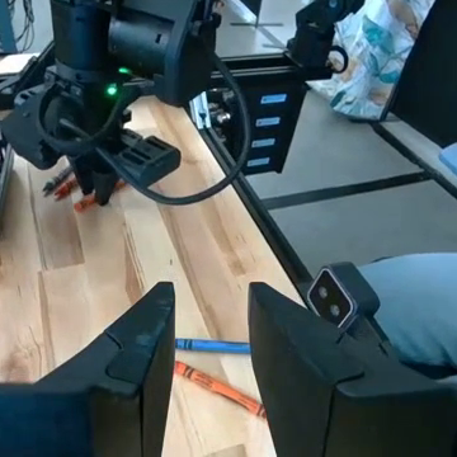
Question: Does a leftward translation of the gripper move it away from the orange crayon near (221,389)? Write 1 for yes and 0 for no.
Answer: 1

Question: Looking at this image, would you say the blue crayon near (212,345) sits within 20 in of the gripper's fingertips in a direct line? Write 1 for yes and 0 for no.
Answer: 1

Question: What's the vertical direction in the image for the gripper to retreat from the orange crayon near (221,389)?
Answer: Up.

